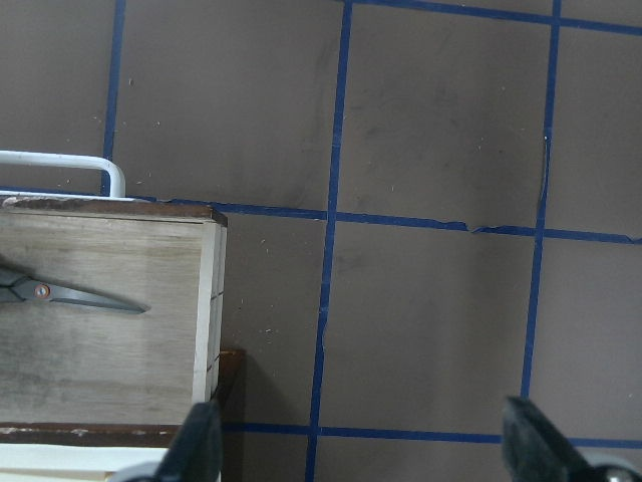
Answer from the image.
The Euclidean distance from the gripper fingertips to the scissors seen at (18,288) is 32.7 centimeters.
